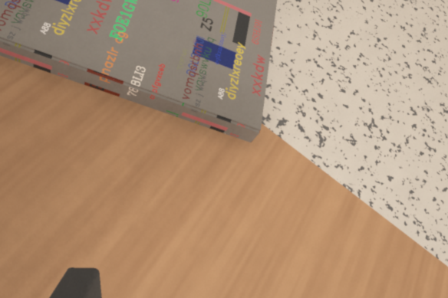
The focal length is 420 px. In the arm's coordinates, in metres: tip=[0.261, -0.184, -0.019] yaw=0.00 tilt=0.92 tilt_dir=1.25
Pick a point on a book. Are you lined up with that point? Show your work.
Book: pixel (146, 27)
Where the gripper would land, going straight down: below the picture
Gap right in the picture: about -0.028 m
Gap up in the picture: about 0.119 m
Picture right, in the arm's axes = (cos(yaw), sin(yaw)) = (cos(0.00), sin(0.00)) = (1.000, 0.000)
Picture up, in the arm's axes = (-sin(yaw), cos(yaw)) = (0.000, 1.000)
Move = gap right * picture right + gap up * picture up = -0.028 * (1.000, 0.000) + 0.119 * (0.000, 1.000) = (-0.028, 0.119) m
Goal = tip + move = (0.261, -0.184) + (-0.028, 0.119) = (0.233, -0.065) m
Distance to move = sqrt((-0.028)^2 + 0.119^2) = 0.122 m
Lined up (within 0.02 m)? 0.122 >= 0.02, so no
